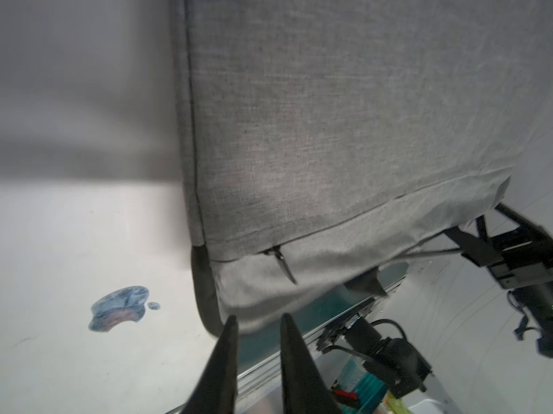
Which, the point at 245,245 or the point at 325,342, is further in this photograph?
the point at 325,342

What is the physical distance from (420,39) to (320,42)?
0.058 meters

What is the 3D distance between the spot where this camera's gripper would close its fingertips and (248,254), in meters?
0.037

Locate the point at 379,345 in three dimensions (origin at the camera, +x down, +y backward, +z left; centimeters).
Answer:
(27.5, -51.4, -21.5)

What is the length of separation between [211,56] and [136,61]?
33 millimetres

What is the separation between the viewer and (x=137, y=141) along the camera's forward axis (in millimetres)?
93

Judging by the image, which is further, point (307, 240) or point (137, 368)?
point (137, 368)

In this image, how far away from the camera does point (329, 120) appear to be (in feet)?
0.332

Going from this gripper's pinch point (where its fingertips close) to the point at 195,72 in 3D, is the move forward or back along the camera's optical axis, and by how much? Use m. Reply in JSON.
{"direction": "back", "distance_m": 0.026}

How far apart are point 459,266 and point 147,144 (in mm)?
788

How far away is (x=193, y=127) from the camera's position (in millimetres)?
78

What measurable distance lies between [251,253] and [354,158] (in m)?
0.070

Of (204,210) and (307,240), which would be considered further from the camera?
(307,240)

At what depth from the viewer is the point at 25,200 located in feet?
0.260

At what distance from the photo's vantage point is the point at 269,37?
0.074 m

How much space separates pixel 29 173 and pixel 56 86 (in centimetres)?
3.1

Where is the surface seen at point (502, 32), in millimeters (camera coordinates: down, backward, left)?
(-95, -142, -131)

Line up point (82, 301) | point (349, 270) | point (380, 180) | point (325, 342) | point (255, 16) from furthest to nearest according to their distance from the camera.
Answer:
point (325, 342) → point (349, 270) → point (380, 180) → point (82, 301) → point (255, 16)

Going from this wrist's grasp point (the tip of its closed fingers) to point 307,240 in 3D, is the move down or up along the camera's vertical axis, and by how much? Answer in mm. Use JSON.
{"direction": "up", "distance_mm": 30}

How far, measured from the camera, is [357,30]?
0.088m

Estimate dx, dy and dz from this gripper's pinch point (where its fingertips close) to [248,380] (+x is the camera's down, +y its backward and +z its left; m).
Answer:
(0.174, -0.224, 0.032)

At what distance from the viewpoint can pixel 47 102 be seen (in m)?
0.071

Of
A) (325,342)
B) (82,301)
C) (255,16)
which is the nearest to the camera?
(255,16)

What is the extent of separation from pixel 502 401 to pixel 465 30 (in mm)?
835

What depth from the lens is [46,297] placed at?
10.1 cm

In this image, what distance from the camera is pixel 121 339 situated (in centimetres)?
14.2

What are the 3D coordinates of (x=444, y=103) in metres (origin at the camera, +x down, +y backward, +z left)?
(-0.057, -0.143, -0.098)
